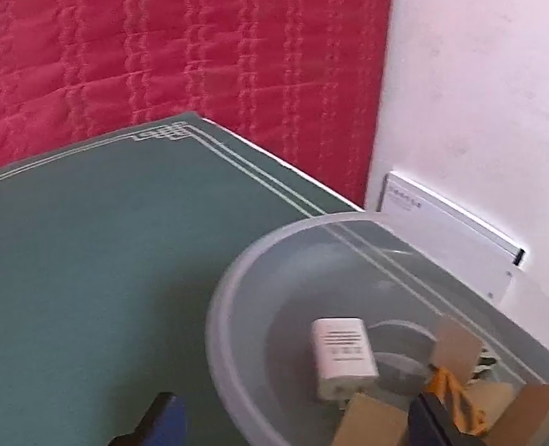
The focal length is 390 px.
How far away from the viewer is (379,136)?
980mm

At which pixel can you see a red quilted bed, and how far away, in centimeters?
(76, 6), 45.5 centimeters

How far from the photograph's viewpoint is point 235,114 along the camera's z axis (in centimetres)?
70.2

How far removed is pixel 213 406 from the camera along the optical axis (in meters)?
0.19

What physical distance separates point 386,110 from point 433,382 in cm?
86.8

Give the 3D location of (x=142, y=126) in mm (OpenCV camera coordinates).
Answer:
(-200, -153, 565)

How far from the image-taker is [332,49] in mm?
761

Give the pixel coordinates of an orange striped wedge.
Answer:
(449, 392)

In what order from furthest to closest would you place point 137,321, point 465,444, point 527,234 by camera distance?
point 527,234 → point 137,321 → point 465,444

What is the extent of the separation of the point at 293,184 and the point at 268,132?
0.38 metres

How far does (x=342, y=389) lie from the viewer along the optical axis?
0.19m

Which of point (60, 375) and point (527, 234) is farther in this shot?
point (527, 234)

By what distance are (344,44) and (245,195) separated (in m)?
0.56

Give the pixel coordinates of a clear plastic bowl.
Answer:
(233, 304)

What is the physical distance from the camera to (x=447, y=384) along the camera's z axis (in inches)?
6.71

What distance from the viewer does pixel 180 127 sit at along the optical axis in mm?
551

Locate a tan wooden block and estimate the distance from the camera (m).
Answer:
(363,445), 0.160 m

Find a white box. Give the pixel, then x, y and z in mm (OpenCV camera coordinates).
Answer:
(341, 364), at (34, 72, 190)

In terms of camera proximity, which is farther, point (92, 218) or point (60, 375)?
point (92, 218)

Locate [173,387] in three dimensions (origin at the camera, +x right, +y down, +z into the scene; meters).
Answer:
(-0.057, 0.089, 0.199)

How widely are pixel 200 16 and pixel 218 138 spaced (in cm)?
24.6

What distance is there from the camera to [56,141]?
52.8cm
